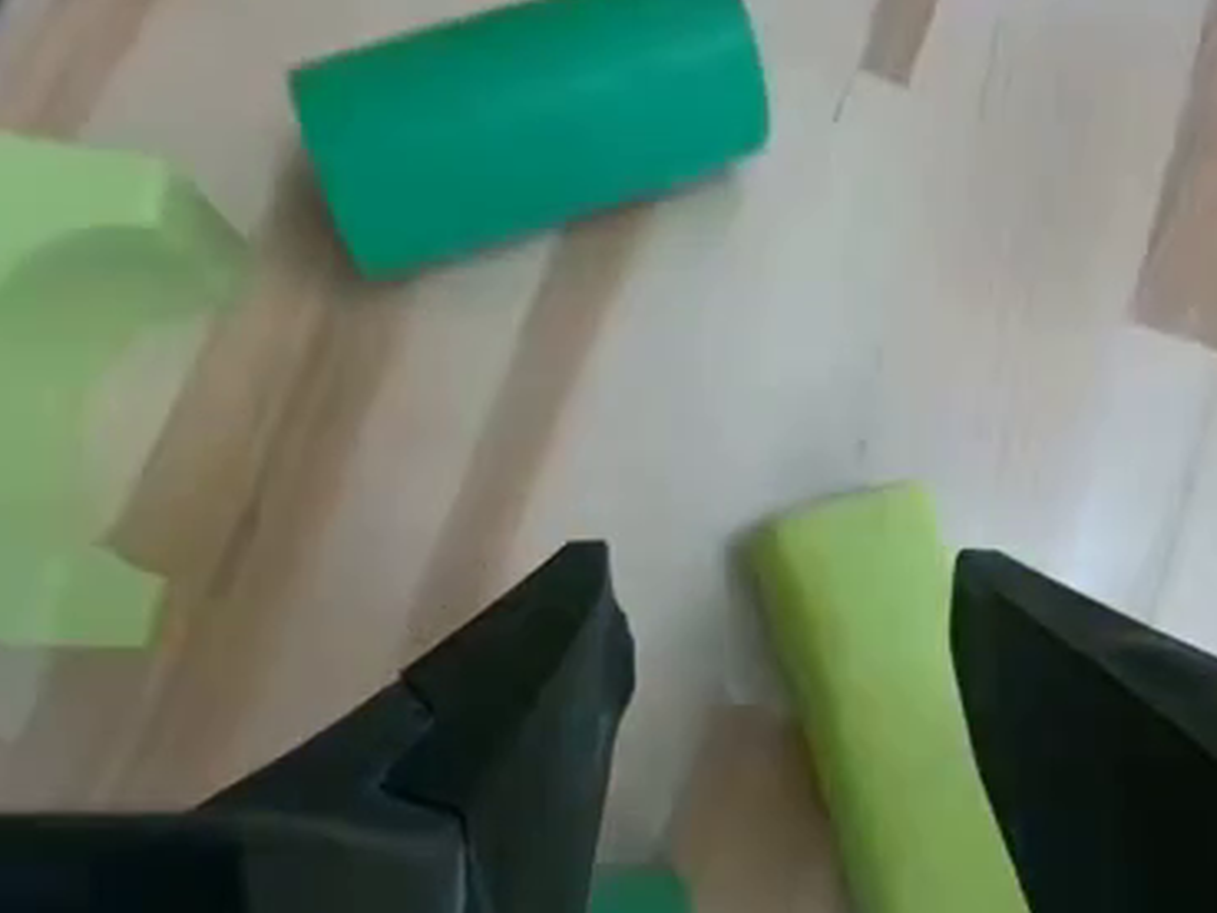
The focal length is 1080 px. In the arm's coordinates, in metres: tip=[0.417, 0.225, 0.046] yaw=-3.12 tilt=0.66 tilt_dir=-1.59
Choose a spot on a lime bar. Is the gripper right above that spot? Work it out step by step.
Lime bar: at (887, 716)
Going straight down, the gripper lands at: (759, 626)
Offset right in the image ≈ 0.016 m
Offset up in the image ≈ -0.011 m
Image right, in the arm's axes = (cos(yaw), sin(yaw)) = (cos(-3.12), sin(-3.12)) = (-1.000, -0.022)
Image up, in the arm's axes = (-sin(yaw), cos(yaw)) = (0.022, -1.000)
Move = offset right × image right + offset up × image up = 0.016 × (-1.000, -0.022) + (-0.011) × (0.022, -1.000) = (-0.016, 0.011) m
Goal = tip + move = (0.417, 0.225) + (-0.016, 0.011) = (0.401, 0.236) m
Distance to move = √((-0.016)² + 0.011²) = 0.019 m
Lined up (within 0.02 m)? 0.019 < 0.02, so yes
